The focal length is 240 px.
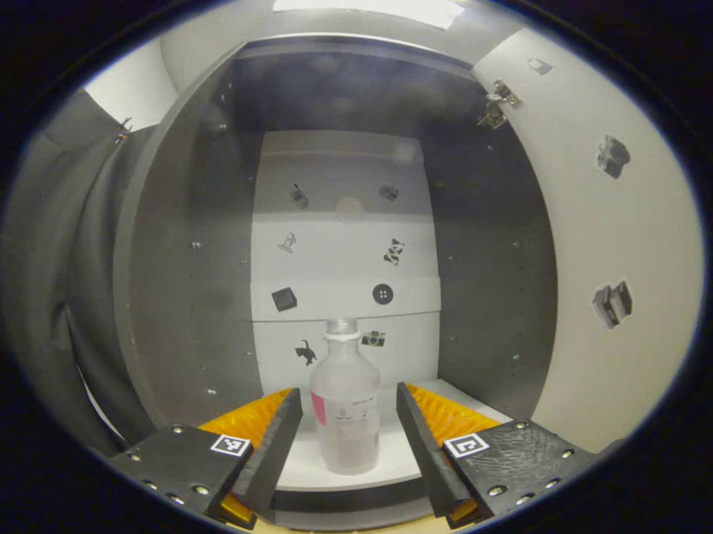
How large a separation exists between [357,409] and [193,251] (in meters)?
0.216

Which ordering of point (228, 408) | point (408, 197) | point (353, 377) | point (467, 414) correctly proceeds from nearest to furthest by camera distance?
point (467, 414) < point (353, 377) < point (228, 408) < point (408, 197)

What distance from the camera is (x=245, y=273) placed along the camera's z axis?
37.4 centimetres

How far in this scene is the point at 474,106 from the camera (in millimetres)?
269

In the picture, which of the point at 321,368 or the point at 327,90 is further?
the point at 327,90

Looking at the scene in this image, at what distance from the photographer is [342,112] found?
39.1cm

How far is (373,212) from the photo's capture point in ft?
1.527

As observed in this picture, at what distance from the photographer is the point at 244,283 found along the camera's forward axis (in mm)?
367

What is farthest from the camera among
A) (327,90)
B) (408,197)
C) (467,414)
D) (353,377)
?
(408,197)

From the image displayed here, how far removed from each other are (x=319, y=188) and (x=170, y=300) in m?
0.385

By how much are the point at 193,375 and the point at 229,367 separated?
0.343 feet

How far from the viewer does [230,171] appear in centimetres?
27.4

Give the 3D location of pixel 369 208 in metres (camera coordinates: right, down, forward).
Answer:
(0.027, -0.134, 0.465)

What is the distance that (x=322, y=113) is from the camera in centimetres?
39.5

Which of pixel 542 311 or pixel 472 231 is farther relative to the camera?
pixel 472 231

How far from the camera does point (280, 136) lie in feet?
1.499

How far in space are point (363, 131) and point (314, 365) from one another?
0.590m

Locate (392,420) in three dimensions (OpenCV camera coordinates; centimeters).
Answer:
(5.8, 27.0, 29.4)

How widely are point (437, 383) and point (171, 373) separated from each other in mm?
462

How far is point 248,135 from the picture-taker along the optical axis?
328 millimetres

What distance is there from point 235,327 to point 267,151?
1.383 ft

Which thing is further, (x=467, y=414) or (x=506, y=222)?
(x=506, y=222)

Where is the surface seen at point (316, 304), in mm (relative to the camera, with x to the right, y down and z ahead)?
(-72, 78, 423)
